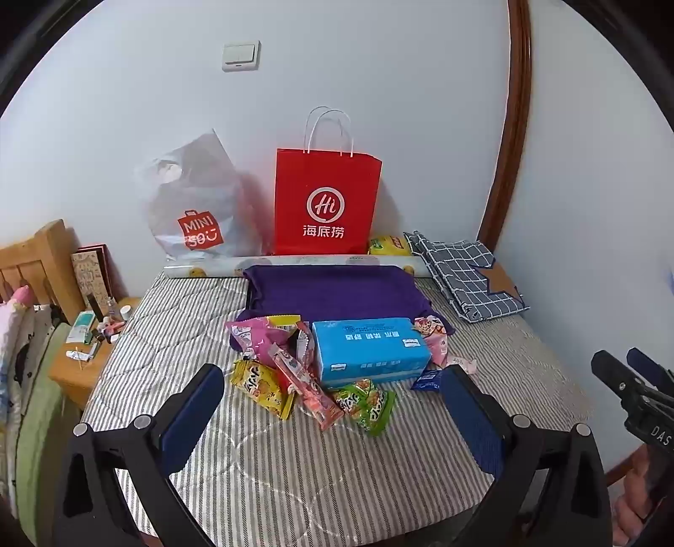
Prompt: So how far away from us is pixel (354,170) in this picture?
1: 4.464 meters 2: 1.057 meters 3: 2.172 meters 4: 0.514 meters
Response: 4: 0.514 meters

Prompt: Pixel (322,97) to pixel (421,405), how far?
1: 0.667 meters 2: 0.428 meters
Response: 1: 0.667 meters

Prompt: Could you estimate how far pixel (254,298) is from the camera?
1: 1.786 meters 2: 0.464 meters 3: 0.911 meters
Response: 2: 0.464 meters

